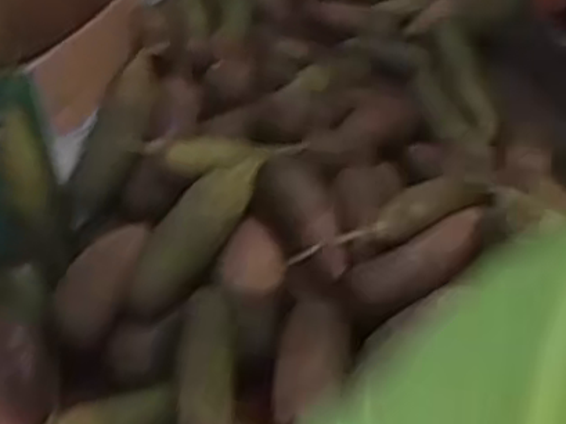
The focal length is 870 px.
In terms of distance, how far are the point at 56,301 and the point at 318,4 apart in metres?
0.728

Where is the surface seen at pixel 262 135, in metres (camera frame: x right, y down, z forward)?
(-0.025, -0.091, 1.026)

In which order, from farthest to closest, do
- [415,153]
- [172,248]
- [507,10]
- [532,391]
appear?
[507,10]
[415,153]
[172,248]
[532,391]

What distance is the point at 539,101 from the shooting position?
139.0 cm

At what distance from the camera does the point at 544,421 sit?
0.438 ft

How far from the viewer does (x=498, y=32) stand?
1.328 meters

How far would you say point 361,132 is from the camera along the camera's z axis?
3.577 ft

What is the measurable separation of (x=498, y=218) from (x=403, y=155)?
0.230 m

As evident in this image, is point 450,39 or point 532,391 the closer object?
point 532,391

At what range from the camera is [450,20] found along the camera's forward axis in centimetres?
131.5

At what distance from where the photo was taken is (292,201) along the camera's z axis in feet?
2.974

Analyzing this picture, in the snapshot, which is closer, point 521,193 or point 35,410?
point 35,410

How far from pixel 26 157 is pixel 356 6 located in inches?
26.82

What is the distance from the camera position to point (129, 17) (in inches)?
41.18

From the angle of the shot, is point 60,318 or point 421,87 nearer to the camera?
point 60,318

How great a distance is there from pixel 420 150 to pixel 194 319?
0.432 meters

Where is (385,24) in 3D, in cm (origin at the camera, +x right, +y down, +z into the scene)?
(17.2, -31.4, 143.5)

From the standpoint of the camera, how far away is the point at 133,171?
0.966m

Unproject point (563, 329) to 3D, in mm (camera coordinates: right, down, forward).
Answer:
(43, 18, 136)

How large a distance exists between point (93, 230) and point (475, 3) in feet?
2.263

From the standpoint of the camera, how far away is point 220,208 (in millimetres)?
854

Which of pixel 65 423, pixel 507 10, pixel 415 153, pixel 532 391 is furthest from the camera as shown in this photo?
pixel 507 10

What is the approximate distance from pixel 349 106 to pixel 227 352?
1.438 feet
